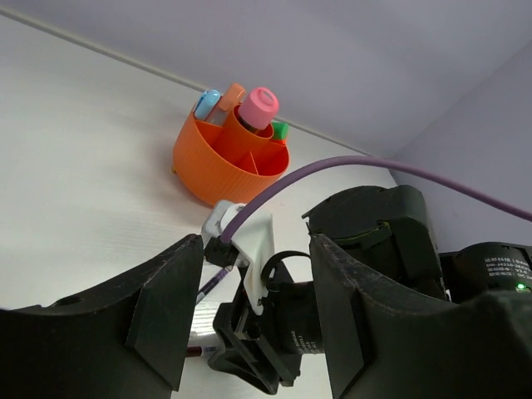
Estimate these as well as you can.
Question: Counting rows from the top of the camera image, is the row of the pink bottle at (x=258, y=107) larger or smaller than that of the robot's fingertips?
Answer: The row number is smaller for the pink bottle at (x=258, y=107).

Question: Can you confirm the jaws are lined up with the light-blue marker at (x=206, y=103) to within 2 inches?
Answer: No

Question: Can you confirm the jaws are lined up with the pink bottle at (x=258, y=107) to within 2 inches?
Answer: No

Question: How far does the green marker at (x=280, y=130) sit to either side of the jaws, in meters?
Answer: That's 0.024 meters right.

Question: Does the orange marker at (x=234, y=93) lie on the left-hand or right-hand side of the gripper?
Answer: The answer is left.

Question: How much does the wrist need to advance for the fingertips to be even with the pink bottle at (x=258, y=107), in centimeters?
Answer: 26.1 centimeters ahead.

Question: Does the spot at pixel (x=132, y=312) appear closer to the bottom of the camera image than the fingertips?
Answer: Yes.

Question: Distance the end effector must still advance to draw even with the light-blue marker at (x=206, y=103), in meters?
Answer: Around 0.245 meters forward.

